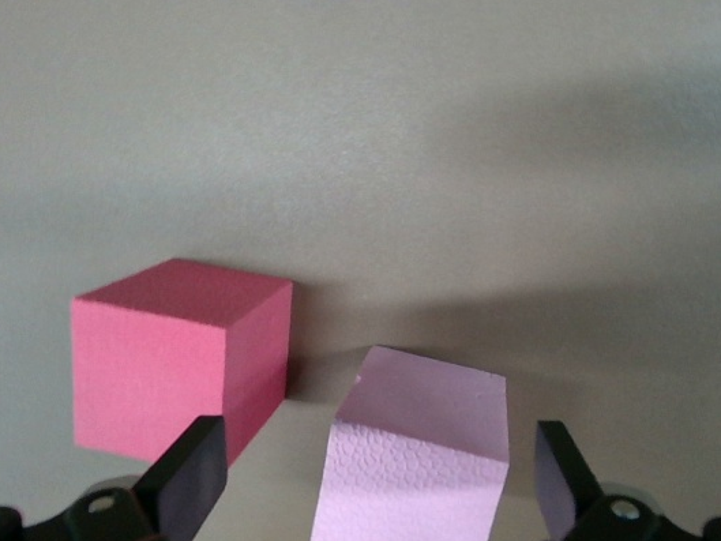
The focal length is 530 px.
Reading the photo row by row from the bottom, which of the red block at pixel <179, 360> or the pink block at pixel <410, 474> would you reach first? the pink block
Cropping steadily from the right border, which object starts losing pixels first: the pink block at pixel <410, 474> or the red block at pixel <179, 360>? the pink block
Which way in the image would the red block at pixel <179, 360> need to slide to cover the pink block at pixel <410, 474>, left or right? right
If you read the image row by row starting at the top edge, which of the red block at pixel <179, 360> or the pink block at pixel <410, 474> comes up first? the red block
